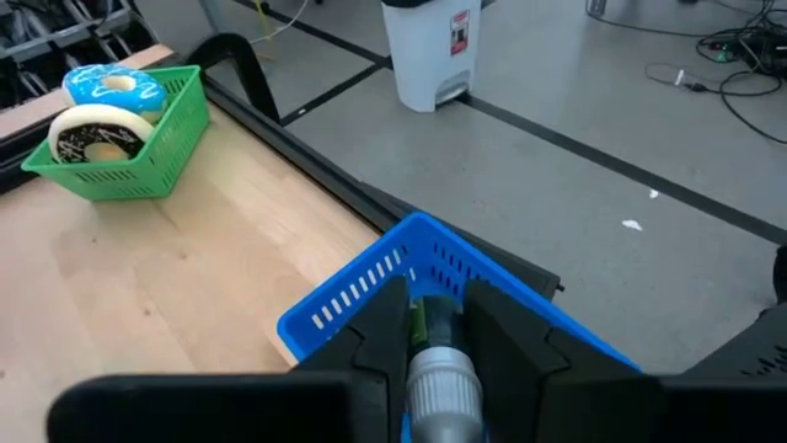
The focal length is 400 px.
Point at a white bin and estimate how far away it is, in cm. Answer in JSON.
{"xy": [431, 26], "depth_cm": 144.8}
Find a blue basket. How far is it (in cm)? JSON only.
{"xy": [422, 252], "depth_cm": 26.3}
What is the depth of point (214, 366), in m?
0.263
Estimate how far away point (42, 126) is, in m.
0.445
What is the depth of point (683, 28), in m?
1.962
